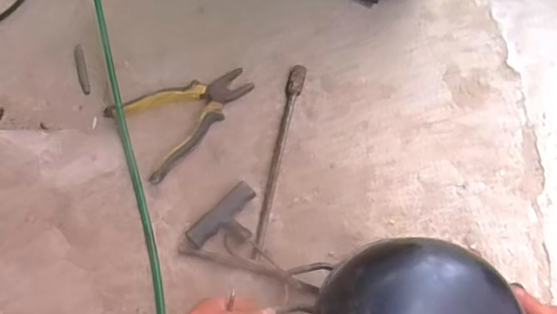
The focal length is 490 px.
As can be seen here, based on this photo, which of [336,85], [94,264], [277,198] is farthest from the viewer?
[336,85]

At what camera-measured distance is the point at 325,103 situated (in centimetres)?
68.3

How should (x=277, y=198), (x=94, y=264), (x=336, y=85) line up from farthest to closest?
(x=336, y=85)
(x=277, y=198)
(x=94, y=264)

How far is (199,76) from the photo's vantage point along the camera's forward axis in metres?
0.684

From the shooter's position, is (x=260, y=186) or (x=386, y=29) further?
(x=386, y=29)

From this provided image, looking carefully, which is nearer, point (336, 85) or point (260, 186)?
point (260, 186)

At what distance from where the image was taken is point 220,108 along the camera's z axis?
65.9cm

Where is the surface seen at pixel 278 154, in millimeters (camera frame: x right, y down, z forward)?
(-1, -4, 651)

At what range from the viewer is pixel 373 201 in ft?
2.064

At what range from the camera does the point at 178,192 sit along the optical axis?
618 mm

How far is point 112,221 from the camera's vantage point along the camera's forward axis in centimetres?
58.7

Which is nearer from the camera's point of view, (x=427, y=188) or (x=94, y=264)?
(x=94, y=264)

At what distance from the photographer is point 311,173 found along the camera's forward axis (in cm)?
64.2

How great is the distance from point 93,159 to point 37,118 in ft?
0.376

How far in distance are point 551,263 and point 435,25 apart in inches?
14.40

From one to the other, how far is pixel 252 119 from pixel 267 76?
6.7 cm

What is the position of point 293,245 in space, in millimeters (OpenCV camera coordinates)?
(19, 108, 600)

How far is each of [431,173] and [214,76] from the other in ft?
1.054

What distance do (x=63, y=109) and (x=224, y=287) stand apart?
325 millimetres

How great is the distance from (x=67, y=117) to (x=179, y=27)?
0.666ft

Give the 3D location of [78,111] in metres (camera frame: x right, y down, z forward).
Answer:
(-0.269, -0.061, 0.662)

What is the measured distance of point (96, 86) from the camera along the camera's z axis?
2.224 feet

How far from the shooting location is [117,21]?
2.373 ft
